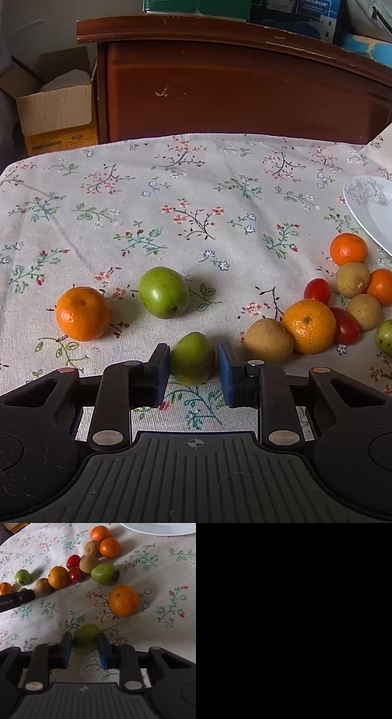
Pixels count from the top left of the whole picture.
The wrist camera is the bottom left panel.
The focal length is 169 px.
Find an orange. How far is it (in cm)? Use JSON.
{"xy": [123, 600], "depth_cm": 16.8}
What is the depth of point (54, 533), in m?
0.366
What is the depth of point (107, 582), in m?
0.208
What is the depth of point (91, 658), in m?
0.177
